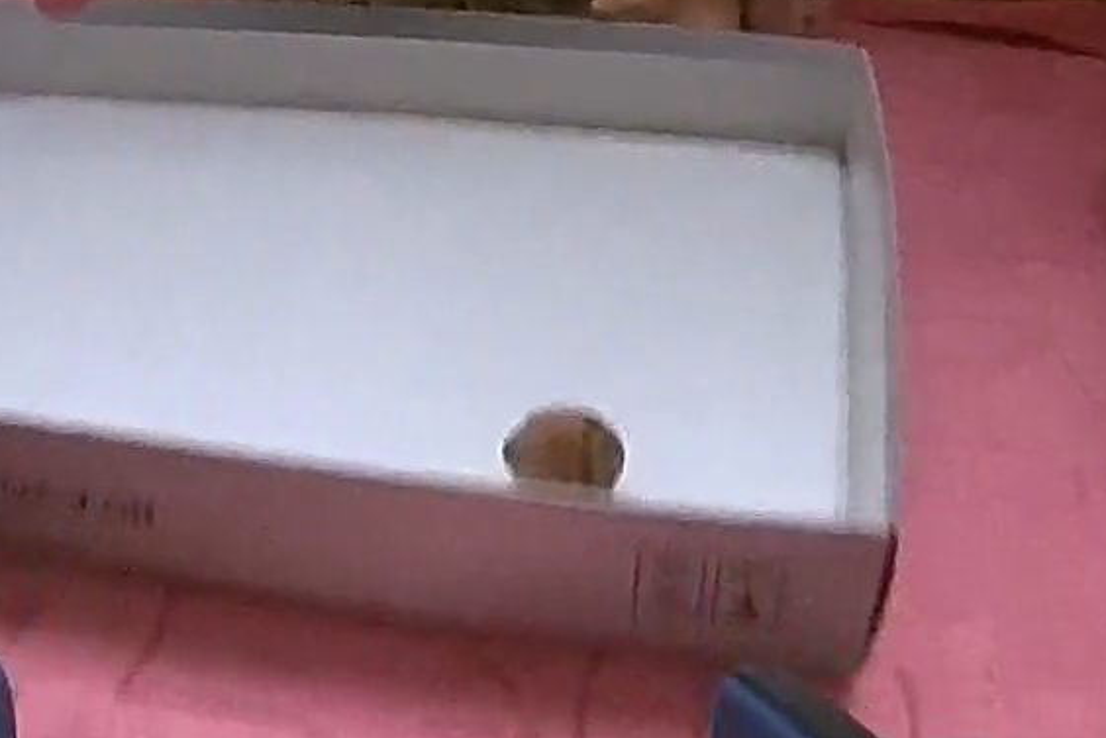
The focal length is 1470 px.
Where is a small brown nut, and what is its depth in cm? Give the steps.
Position in the image: (563, 444)
Edges: (506, 441), (624, 455)
Size in the image = √((624 - 506)² + (455 - 441)²) = 119 px
True size ≈ 2.4 cm
Depth = focal length × true size / size in the image = 1470 × 2.4 / 119 = 29.6 cm
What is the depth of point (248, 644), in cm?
26.7
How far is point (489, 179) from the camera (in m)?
0.42
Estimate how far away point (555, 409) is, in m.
0.33
